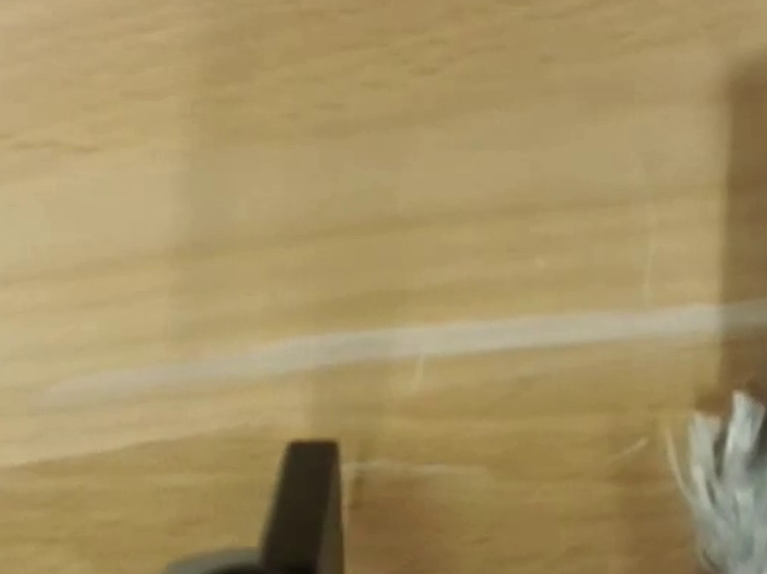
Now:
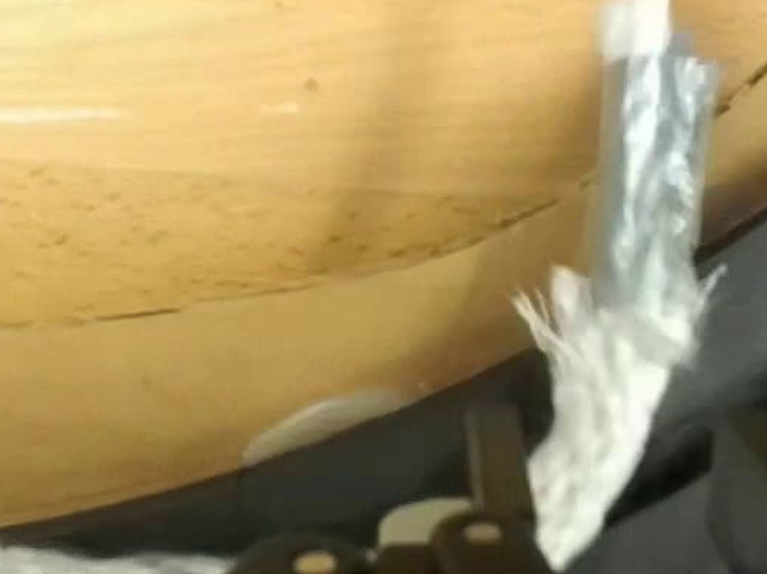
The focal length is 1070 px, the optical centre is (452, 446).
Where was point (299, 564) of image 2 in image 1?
on the gripper
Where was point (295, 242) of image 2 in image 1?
out of view
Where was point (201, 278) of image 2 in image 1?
out of view
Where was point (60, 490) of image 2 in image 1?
out of view
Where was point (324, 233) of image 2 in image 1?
out of view
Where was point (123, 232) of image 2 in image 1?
out of view
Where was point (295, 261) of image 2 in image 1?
out of view
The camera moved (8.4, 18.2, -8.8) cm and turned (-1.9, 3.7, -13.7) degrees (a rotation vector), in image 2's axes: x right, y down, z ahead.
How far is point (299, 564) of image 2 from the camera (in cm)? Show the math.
Same point in image 1: it moves with the camera, so can't triangulate
Depth ~ 11.7 cm
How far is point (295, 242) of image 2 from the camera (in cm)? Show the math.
Same point in image 1: out of view, so can't triangulate
Depth ~ 27.9 cm
